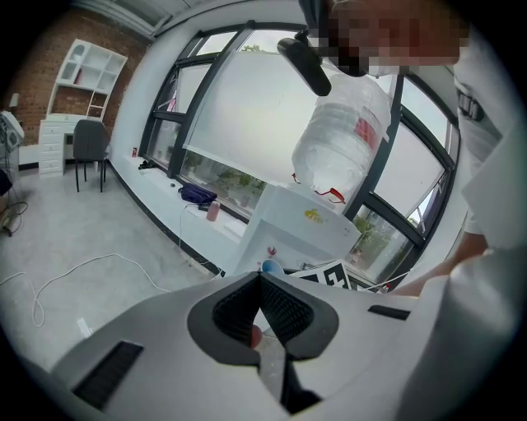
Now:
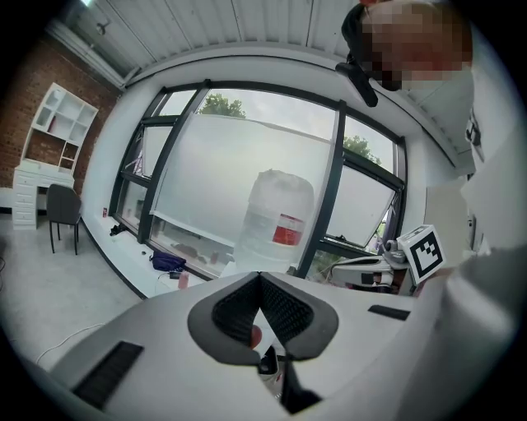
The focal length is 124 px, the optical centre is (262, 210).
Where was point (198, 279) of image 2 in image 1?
[228, 216]
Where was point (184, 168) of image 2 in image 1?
[224, 102]
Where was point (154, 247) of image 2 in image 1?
[184, 182]
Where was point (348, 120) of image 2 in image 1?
[406, 82]
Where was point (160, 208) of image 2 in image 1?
[195, 142]
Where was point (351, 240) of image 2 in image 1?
[393, 207]
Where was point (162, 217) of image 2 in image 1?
[196, 151]
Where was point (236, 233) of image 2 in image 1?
[277, 171]
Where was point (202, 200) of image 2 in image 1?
[243, 132]
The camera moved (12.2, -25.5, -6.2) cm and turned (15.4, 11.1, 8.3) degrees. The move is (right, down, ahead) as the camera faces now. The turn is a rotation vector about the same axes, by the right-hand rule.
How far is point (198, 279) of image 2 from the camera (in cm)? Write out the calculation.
Same point in image 1: (228, 216)
Lens distortion: too large to triangulate
Estimated depth ≈ 96.5 cm
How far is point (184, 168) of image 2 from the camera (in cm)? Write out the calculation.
Same point in image 1: (224, 102)
Lens distortion: too large to triangulate
Estimated depth ≈ 112.6 cm
